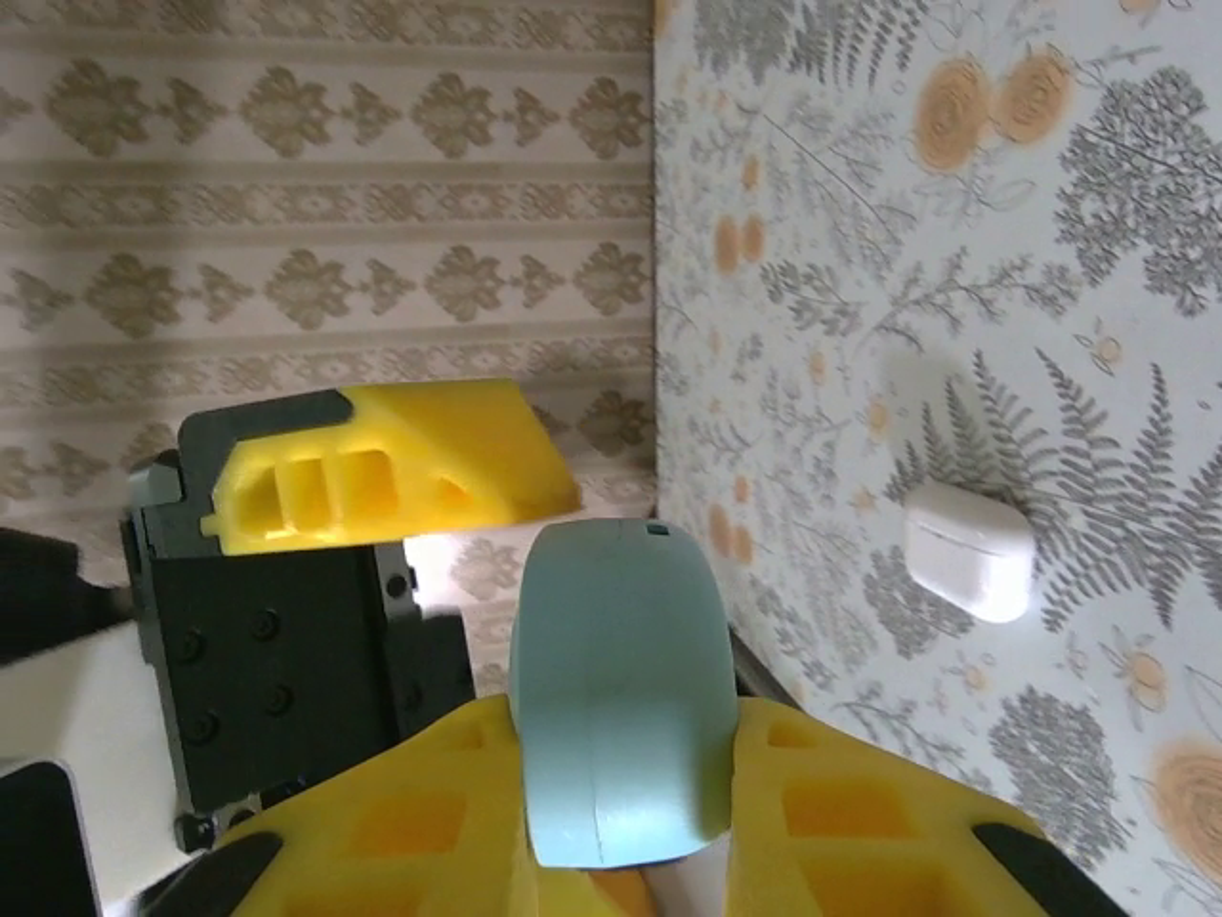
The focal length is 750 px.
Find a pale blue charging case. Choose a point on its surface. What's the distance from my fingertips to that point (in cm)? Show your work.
Where the fingertips would meet: pixel (626, 742), depth: about 9.3 cm
Pale blue charging case: pixel (621, 698), depth: about 8.1 cm
Ahead = object depth - fingertip depth = 8.1 - 9.3 = -1.2 cm
Right of the fingertips: about -0.1 cm
Down from the fingertips: about -1.0 cm
Straight-line distance = sqrt(ahead^2 + right^2 + down^2) = sqrt((-1.2)^2 + (-0.1)^2 + (-1.0)^2) = 1.6 cm
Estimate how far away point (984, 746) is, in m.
0.302
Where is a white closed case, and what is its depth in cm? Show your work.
Location: (970, 551)
Opposite edges: (904, 531), (1031, 574)
Apparent size = sqrt((1031 - 904)^2 + (574 - 531)^2) = 134 px
Real size: about 5.1 cm
Distance = focal length * real size / apparent size = 750 * 5.1 / 134 = 28.5 cm
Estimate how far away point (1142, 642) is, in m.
0.229
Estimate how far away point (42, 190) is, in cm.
57.7
